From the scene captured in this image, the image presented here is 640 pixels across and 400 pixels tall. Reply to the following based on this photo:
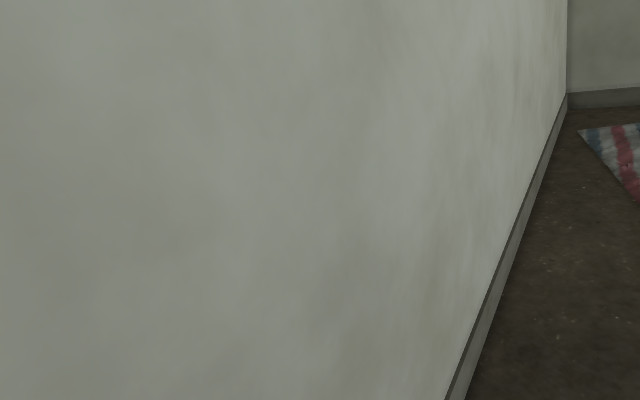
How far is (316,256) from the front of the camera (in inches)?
18.57

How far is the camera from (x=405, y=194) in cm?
66.2

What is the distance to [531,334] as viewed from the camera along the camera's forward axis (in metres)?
1.120

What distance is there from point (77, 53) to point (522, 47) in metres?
1.452

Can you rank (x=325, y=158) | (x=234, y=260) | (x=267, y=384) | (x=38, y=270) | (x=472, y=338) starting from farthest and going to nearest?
(x=472, y=338) > (x=325, y=158) > (x=267, y=384) > (x=234, y=260) > (x=38, y=270)

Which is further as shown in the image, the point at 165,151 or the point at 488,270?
the point at 488,270

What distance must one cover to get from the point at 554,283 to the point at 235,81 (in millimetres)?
1308

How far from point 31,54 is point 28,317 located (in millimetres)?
163

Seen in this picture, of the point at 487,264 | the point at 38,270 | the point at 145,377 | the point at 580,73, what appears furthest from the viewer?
the point at 580,73

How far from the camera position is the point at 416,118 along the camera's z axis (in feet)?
2.218

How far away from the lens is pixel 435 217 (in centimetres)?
78.2

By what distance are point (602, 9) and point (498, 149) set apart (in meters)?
1.697

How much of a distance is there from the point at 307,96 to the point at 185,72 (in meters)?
0.158

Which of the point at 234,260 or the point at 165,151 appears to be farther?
the point at 234,260

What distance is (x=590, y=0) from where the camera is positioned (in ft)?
7.034

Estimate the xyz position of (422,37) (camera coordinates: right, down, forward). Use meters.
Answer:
(0.181, -0.288, 0.673)

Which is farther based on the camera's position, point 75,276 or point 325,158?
point 325,158

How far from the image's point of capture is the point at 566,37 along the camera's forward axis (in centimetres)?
228.1

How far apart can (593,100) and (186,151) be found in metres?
2.794

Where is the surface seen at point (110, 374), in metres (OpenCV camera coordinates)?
(-0.156, 0.130, 0.282)

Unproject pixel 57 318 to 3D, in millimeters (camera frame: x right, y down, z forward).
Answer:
(-174, 79, 252)

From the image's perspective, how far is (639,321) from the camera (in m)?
1.066

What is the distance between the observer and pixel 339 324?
1.718 feet
